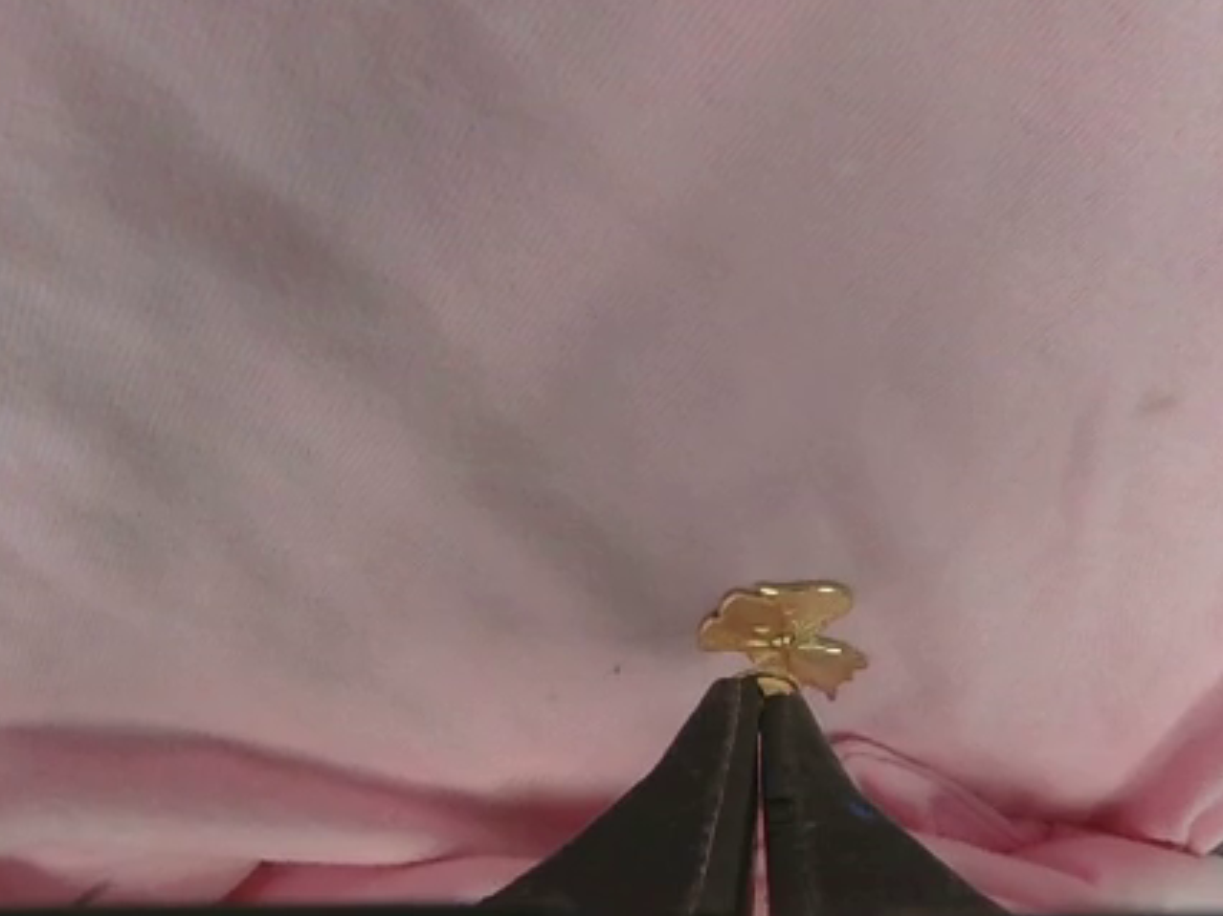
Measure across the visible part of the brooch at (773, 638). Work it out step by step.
Real size ≈ 2.0 cm
Edges: (699, 638), (836, 638)
Size in the image = 836 − 699 = 137 px
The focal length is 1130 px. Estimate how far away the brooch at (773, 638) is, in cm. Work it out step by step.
Distance from the camera = focal length × real size / size in the image = 1130 × 2.0 / 137 = 16.5 cm
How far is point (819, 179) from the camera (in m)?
0.104
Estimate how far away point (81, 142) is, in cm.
9.1
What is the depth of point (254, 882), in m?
0.182
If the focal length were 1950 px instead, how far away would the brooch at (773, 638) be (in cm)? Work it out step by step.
Distance from the camera = focal length × real size / size in the image = 1950 × 2.0 / 137 = 28.5 cm
